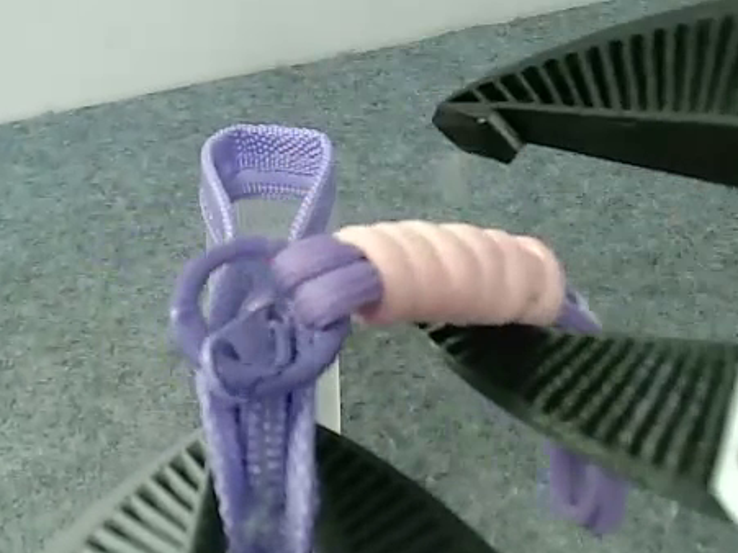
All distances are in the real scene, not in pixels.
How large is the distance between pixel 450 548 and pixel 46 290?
35.4 cm

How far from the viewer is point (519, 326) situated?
13.1 cm

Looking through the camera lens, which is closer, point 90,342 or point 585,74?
point 585,74

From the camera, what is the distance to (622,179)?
0.492 m

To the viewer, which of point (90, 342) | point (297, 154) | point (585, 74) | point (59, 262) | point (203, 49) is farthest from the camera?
point (203, 49)

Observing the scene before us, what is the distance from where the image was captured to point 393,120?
515mm

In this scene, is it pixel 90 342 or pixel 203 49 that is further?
pixel 203 49

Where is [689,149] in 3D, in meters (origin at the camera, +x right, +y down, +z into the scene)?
(0.052, -0.021, 0.127)

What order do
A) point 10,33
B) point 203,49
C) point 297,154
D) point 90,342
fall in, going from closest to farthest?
point 297,154, point 90,342, point 10,33, point 203,49

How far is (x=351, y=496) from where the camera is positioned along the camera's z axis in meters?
0.110

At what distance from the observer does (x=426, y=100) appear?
1.749 ft

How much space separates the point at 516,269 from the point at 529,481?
24.7 cm

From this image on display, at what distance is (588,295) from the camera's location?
0.424 meters

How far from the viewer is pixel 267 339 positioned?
0.345 feet

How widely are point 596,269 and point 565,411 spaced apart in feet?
1.105

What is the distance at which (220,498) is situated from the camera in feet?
0.343

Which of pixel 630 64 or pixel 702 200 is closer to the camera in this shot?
pixel 630 64

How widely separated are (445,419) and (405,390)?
25 millimetres

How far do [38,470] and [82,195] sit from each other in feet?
0.606

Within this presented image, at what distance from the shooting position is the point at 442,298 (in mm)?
117

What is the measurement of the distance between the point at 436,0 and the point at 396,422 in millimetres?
349

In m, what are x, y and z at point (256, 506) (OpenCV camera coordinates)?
(-0.016, 0.034, 0.106)

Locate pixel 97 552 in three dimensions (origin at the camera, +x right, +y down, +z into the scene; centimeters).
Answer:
(-3.5, 3.5, 9.1)
